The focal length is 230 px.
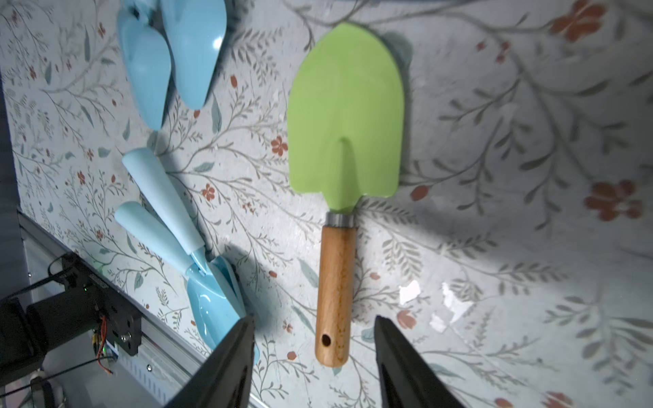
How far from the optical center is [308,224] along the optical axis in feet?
0.572

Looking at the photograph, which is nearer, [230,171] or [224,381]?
[224,381]

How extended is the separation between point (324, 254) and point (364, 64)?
4.36 inches

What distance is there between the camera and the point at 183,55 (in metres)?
0.173

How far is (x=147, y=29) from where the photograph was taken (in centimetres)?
18.1

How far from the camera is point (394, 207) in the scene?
14.6 centimetres

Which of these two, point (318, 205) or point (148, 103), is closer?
point (318, 205)

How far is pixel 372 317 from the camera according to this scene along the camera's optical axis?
16.4cm

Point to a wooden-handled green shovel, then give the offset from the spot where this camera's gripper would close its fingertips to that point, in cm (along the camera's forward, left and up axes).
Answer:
(344, 117), offset (5.3, -1.7, 10.1)

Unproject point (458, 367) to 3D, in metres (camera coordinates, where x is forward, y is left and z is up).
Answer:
(0.143, -0.089, -0.098)

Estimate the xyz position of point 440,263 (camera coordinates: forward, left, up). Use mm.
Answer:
(139, -75, -36)

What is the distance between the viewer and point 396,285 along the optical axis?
153 mm

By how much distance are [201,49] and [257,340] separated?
0.233m

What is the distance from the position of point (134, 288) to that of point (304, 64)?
339 millimetres

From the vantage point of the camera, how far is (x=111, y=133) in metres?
0.266

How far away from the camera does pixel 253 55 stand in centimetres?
17.1

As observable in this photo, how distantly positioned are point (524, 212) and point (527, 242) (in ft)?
0.049

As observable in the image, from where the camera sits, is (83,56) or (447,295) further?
(83,56)
